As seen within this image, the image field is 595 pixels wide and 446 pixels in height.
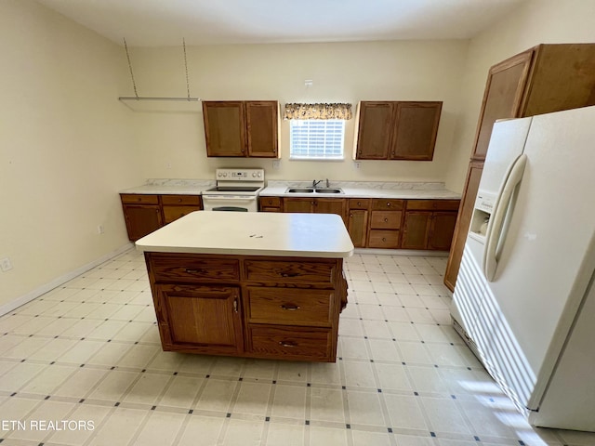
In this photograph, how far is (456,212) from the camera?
122 inches

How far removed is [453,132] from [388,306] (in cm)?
265

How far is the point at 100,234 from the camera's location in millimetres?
3113

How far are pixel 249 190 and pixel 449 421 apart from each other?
3.13 meters

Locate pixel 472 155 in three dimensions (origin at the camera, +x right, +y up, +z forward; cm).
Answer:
(158, 61, 218)

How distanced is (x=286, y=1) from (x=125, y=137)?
9.12ft

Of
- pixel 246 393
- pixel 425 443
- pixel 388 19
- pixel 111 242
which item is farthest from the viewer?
pixel 111 242

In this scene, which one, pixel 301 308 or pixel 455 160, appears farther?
pixel 455 160

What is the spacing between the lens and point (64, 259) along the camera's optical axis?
2662mm

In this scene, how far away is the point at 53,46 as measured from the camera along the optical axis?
8.04ft

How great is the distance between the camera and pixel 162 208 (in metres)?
3.39

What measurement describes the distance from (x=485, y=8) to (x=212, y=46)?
3.19m

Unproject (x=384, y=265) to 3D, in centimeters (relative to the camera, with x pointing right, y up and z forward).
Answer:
(113, -55, 314)

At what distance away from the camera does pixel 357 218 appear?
128 inches

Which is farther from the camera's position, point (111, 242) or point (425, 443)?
point (111, 242)

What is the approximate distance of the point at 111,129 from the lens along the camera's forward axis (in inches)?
126

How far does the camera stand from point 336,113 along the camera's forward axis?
329 centimetres

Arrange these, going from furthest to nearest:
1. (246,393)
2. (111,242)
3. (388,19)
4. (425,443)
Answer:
1. (111,242)
2. (388,19)
3. (246,393)
4. (425,443)

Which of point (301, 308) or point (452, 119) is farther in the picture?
point (452, 119)

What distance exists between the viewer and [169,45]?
3.36 m

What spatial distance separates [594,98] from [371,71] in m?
2.33

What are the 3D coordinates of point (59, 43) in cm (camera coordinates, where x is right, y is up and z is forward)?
(-247, 186, 250)

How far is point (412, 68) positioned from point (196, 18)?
2.69m
